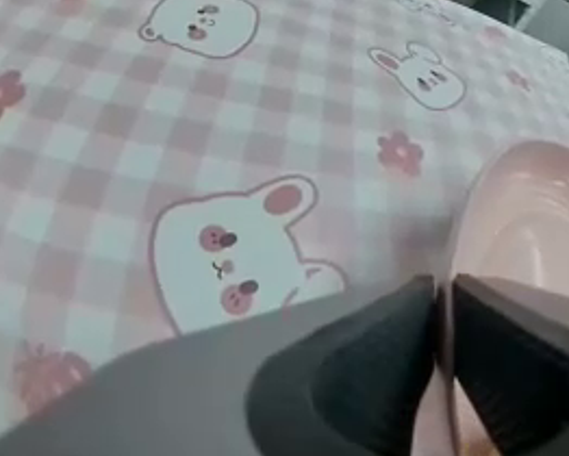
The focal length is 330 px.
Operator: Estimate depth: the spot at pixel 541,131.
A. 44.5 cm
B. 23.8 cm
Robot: B
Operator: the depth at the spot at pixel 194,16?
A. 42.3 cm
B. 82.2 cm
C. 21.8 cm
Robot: C
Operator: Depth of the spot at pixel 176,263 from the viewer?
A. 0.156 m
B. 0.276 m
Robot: A
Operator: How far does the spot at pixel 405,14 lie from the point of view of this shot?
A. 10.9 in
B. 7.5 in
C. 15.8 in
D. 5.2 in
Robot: A
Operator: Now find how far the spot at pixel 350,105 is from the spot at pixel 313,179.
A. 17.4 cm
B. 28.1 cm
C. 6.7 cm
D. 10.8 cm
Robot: C
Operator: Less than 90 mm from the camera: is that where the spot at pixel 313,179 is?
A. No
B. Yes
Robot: A
